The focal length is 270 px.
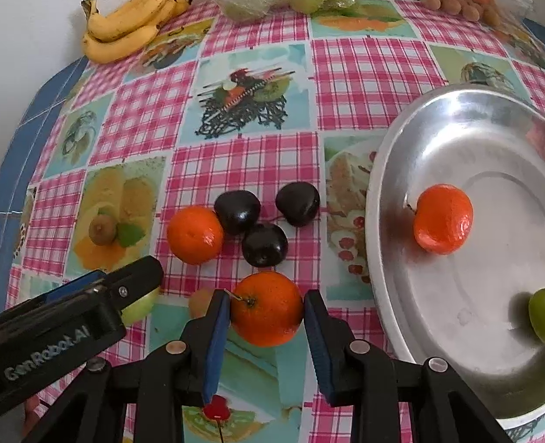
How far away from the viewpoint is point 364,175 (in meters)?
0.170

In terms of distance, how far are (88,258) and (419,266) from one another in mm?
265

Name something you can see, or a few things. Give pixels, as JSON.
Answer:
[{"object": "silver plate", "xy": [496, 383]}]

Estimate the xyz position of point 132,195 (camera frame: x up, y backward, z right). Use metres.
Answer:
(0.023, -0.210, -0.122)

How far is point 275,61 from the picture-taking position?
0.224 meters

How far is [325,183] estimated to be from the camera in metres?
0.175

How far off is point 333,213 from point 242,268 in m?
0.068

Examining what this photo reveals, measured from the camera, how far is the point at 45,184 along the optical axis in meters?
0.261

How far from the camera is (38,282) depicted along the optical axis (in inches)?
8.33

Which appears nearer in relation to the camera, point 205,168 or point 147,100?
point 205,168

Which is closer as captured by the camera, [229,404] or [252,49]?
[229,404]

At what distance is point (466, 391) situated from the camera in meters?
0.049

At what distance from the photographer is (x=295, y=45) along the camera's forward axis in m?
0.226

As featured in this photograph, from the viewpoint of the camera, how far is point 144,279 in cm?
12.3

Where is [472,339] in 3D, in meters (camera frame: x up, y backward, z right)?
(-0.071, -0.120, 0.125)

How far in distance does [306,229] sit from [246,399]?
0.115m

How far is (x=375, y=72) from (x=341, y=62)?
32 mm

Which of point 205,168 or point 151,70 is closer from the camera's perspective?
point 205,168
